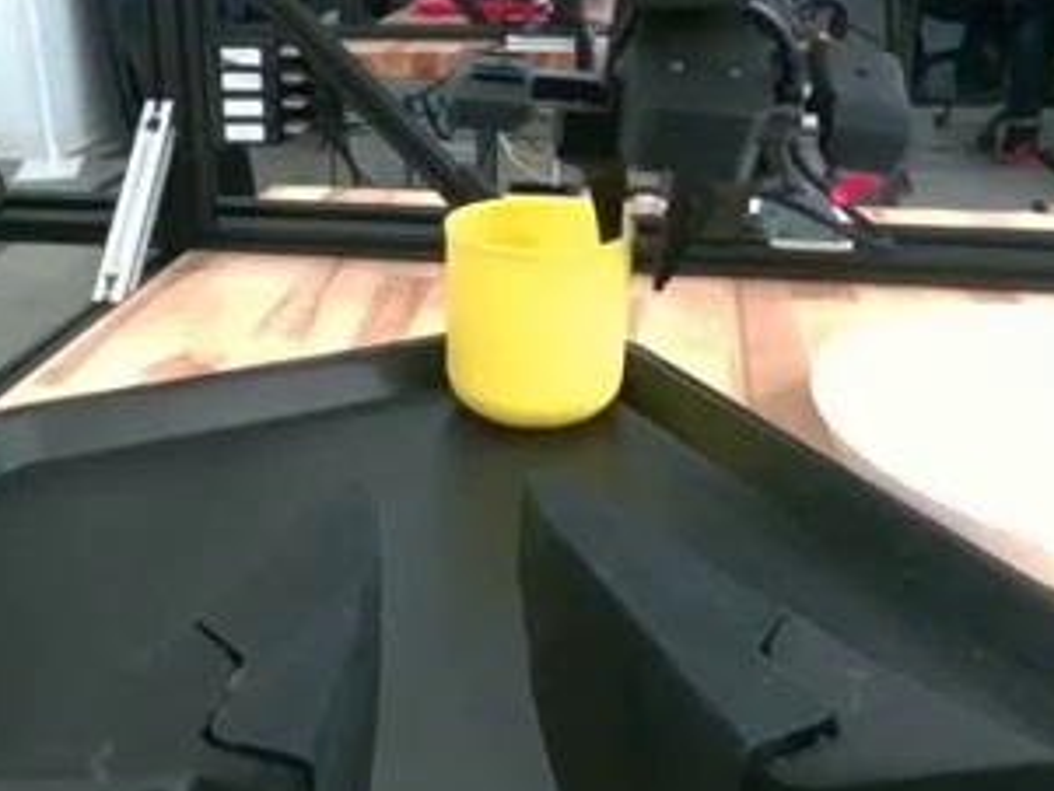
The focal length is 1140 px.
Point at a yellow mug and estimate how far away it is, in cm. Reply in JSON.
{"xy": [537, 313], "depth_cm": 50.7}
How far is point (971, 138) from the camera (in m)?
3.75
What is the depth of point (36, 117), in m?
4.07
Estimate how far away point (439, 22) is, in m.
1.87
